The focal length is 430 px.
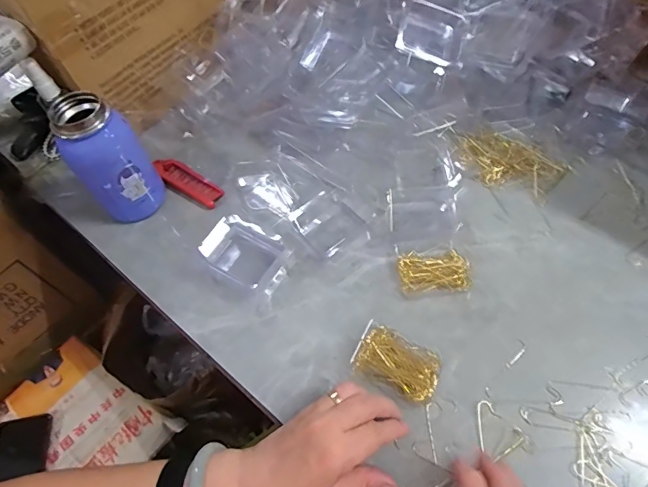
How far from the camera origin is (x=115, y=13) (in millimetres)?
501

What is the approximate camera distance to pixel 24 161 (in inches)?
23.63

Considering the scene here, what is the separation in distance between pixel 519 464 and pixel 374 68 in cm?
45.1

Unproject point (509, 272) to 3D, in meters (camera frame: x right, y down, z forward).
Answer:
(0.190, 0.029, 0.439)

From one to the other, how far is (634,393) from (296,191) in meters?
0.384

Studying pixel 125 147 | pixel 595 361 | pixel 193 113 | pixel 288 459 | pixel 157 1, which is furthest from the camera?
pixel 193 113

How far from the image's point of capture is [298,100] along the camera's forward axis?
525 mm

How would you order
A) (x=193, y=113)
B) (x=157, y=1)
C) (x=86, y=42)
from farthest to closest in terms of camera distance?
(x=193, y=113), (x=157, y=1), (x=86, y=42)

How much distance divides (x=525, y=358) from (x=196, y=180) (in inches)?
16.29

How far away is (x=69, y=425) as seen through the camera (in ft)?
2.176

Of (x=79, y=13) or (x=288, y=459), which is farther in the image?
(x=79, y=13)

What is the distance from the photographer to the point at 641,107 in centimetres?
51.9

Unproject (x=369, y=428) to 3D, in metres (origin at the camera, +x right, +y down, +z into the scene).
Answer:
(0.035, 0.143, 0.331)

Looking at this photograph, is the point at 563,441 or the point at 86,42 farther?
the point at 86,42

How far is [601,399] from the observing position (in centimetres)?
36.7

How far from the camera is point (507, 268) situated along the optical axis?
1.446 ft

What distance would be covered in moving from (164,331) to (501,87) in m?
0.706

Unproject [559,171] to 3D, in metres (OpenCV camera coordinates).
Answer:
(0.277, -0.084, 0.503)

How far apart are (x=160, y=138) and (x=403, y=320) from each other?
1.470ft

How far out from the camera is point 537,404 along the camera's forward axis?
1.211 ft

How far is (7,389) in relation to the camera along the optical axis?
2.368ft

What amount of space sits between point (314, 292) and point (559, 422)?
0.811 ft

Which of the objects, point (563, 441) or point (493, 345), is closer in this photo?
point (563, 441)
